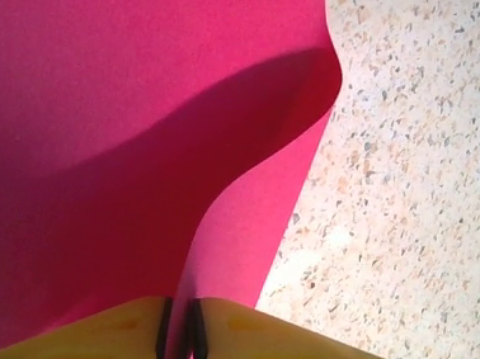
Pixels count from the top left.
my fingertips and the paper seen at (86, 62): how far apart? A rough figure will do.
5 cm.
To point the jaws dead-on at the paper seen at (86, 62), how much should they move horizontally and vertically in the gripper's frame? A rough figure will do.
2 cm to the left; 4 cm up.
